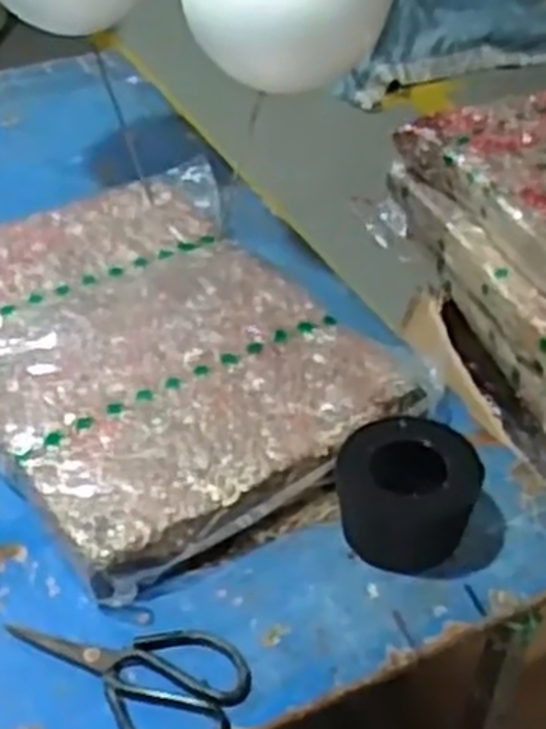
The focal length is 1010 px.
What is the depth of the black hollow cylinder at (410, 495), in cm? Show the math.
Endpoints: (411, 416), (411, 575)
Real span ≈ 13.0 cm
Span in pixels = 575 - 416 = 159 px
Distance = focal length × real span / span in pixels = 1010 × 13.0 / 159 = 82.6 cm
